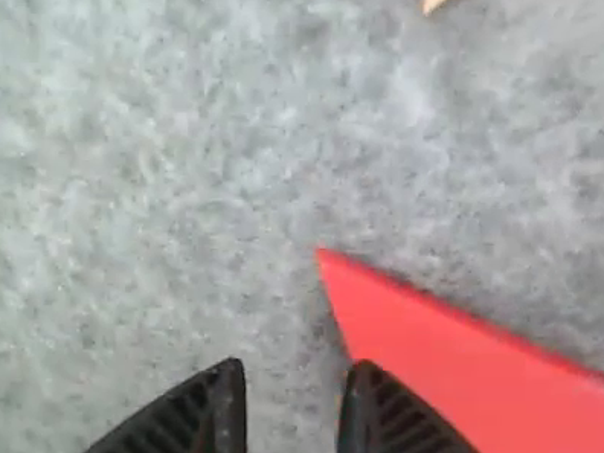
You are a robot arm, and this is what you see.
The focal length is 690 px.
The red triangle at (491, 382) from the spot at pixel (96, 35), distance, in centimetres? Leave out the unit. 10.5
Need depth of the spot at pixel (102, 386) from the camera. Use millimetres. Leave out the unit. 151
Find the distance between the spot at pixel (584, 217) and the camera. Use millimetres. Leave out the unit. 141
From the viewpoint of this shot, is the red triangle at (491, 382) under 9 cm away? nope
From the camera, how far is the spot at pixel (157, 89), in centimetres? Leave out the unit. 12.8
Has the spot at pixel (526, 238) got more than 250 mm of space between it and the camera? nope
